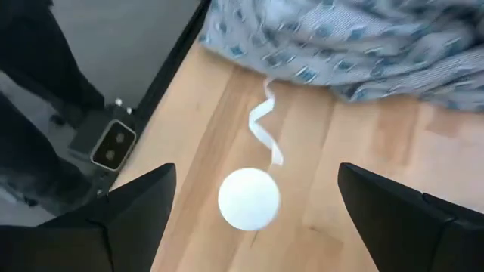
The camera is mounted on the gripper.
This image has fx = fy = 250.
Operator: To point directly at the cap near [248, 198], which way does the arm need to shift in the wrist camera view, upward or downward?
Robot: Down
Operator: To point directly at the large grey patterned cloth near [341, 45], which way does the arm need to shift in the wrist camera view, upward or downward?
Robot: Up
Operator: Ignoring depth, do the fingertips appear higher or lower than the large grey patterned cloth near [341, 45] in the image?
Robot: Lower
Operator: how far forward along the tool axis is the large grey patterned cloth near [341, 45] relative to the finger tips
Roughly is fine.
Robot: 15 cm
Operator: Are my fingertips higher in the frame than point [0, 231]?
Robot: Yes
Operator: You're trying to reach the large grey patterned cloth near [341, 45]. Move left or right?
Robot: Right
